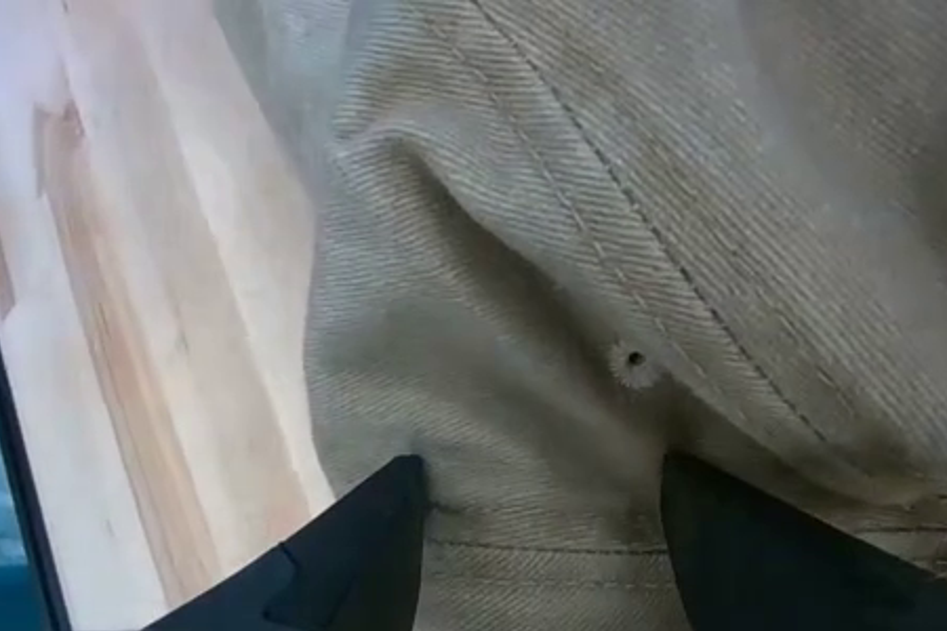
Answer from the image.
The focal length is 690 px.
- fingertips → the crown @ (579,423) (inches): 0.5
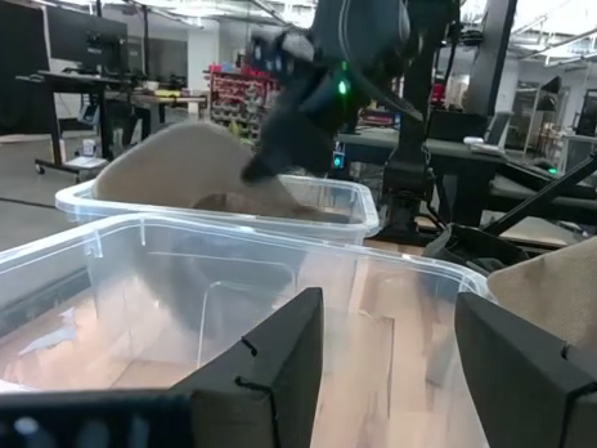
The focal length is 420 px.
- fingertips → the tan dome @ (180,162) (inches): 14.0
